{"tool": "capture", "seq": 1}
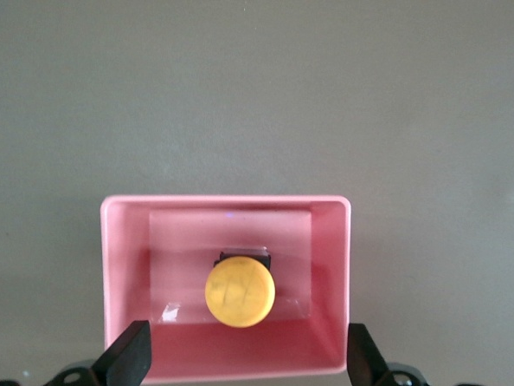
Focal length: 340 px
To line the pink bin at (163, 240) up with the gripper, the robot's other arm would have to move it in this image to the right.
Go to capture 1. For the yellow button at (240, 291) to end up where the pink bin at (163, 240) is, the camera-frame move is 6.7 centimeters to the left, 2.0 centimeters up and 7.6 centimeters forward.
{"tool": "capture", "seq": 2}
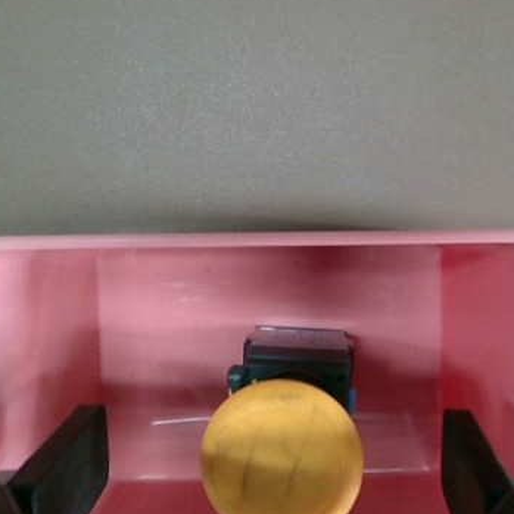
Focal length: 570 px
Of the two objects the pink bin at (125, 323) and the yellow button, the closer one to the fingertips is the yellow button.
